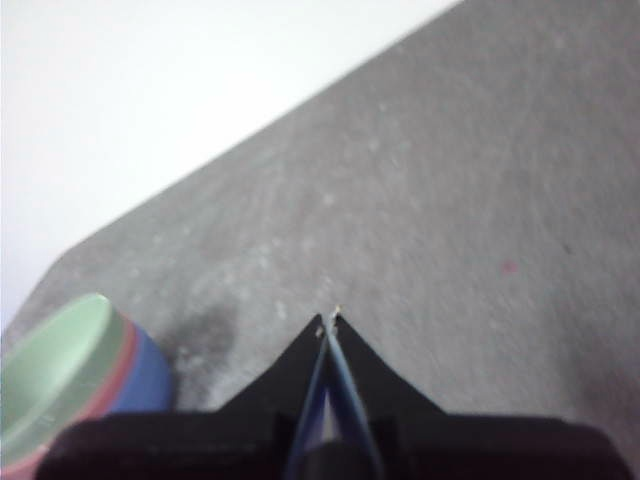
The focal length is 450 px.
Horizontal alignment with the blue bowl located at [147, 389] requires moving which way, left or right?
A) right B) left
B)

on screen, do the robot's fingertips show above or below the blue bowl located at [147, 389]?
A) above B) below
A)

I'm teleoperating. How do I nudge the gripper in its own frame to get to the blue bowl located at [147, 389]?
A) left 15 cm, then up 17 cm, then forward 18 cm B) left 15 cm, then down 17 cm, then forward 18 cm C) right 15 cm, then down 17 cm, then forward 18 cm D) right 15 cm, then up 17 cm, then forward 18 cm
B)

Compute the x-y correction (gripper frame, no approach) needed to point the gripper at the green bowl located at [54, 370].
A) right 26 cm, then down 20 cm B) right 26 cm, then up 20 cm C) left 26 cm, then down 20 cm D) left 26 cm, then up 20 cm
C)

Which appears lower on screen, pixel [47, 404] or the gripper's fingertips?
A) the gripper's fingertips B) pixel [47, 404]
B)

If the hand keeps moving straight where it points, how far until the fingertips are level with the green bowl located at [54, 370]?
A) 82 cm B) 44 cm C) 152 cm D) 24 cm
D)

